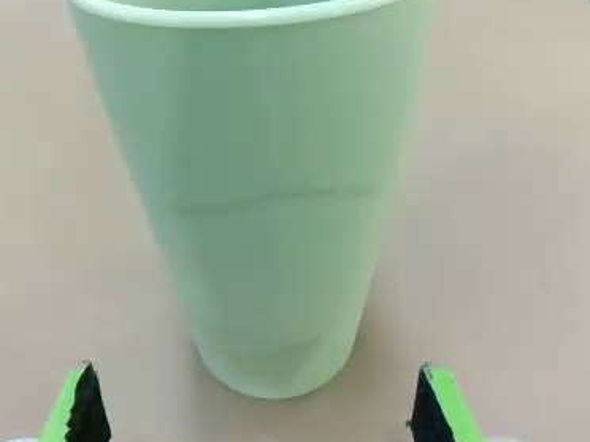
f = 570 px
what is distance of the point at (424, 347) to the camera 22.7 centimetres
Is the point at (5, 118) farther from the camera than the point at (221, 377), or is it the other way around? the point at (5, 118)
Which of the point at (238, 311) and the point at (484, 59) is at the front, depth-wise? the point at (238, 311)
